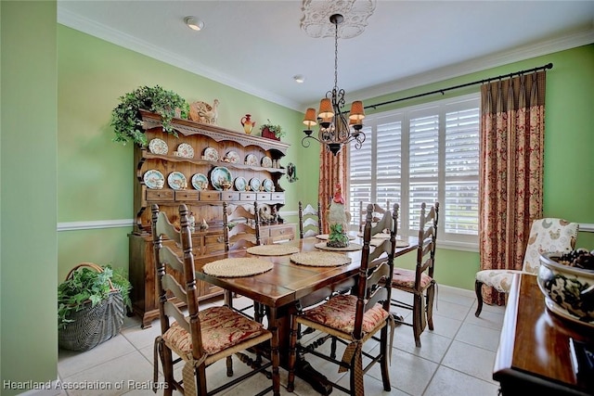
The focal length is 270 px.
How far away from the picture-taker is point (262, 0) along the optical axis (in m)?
2.26

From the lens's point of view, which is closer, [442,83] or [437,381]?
[437,381]

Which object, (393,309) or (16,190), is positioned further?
(393,309)

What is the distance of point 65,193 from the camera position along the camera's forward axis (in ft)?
8.12

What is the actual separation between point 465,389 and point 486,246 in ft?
6.17

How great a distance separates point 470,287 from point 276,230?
8.41 ft

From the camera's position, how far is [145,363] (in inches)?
80.1

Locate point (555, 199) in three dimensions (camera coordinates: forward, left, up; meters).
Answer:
(2.86, -2.72, -0.02)

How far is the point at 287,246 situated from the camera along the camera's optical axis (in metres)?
2.37

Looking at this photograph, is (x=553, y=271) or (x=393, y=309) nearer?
(x=553, y=271)

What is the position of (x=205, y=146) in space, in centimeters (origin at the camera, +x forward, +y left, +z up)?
(346, 116, 65)

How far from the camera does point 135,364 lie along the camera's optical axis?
2.01 metres

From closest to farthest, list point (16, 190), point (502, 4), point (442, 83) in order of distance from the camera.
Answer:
point (16, 190), point (502, 4), point (442, 83)

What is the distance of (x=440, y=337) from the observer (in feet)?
7.95

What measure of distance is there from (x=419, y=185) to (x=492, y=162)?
0.86 m

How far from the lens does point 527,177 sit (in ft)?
9.61

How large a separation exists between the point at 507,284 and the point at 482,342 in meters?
0.62

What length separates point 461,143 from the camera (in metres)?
3.42

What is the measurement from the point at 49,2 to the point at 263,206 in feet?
9.95

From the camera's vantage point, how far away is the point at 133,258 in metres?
2.78

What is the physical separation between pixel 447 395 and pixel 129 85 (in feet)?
12.5

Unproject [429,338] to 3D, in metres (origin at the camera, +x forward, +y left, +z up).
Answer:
(2.41, -1.17, -1.24)

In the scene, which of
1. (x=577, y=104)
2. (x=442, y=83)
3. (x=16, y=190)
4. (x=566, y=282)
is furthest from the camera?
(x=442, y=83)
